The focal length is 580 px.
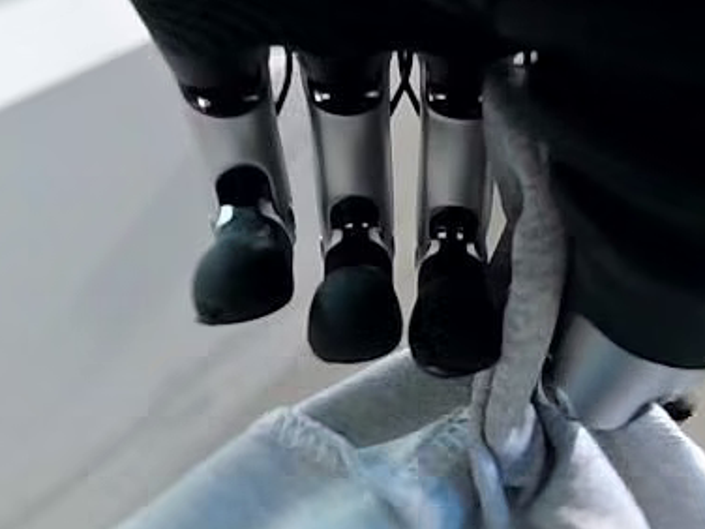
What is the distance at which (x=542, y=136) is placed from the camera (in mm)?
75

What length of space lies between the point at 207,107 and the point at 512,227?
0.209 feet

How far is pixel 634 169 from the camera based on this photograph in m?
0.064

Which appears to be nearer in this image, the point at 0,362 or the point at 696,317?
the point at 696,317

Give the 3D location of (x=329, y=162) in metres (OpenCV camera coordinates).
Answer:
(-0.005, -0.024, 0.143)

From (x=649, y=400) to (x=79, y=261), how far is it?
551mm

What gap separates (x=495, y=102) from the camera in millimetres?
89

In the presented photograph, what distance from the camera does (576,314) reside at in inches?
3.76

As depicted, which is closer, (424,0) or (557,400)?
(424,0)

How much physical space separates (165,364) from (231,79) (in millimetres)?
523

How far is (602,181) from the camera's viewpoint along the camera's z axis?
0.069 m

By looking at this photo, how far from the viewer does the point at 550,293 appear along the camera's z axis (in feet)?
0.312

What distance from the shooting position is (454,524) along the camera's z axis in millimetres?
143

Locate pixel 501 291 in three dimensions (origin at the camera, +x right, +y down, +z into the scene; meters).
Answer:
(0.029, 0.005, 0.112)

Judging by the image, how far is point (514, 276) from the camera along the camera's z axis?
0.098 meters

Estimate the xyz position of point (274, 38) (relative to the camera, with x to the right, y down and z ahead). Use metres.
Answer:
(-0.011, -0.032, 0.088)

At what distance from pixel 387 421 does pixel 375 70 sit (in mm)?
88

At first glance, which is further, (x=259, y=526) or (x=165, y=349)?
(x=165, y=349)

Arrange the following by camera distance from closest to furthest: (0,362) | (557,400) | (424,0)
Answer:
(424,0) → (557,400) → (0,362)

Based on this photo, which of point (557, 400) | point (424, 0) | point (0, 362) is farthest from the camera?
point (0, 362)

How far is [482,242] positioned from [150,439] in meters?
0.534

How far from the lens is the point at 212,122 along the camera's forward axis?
0.122m

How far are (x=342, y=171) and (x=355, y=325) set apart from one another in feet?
0.127
